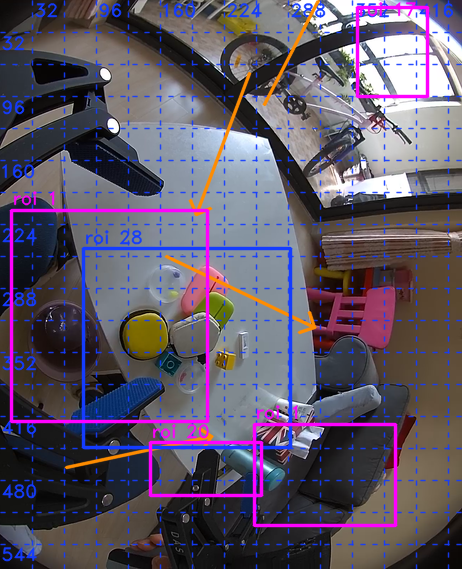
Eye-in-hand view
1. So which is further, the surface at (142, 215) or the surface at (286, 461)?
The surface at (286, 461)
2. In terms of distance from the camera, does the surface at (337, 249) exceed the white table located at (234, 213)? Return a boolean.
True
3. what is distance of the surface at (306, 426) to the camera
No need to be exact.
506 mm
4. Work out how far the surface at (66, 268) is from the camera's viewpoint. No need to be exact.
592 mm
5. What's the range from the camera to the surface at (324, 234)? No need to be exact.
1456 mm
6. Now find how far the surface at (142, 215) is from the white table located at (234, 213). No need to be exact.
200 mm
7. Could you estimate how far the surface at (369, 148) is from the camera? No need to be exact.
1200 mm
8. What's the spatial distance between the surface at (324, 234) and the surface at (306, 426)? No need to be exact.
1344 mm
